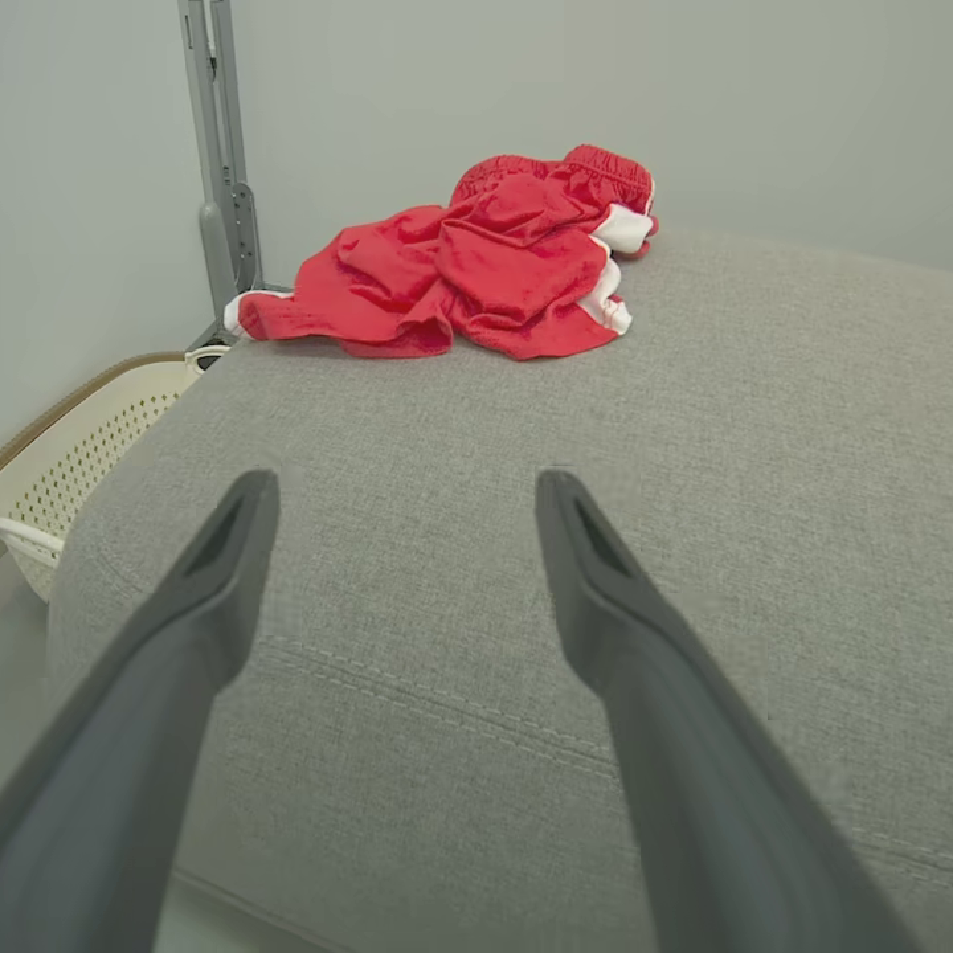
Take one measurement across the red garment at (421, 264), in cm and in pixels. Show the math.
Real size ≈ 23.9 cm
Opposite edges: (297, 277), (647, 243)
Size in the image = √((647 − 297)² + (277 − 243)²) = 352 px
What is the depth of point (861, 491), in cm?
27.6
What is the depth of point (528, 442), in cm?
30.2
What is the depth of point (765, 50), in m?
0.68
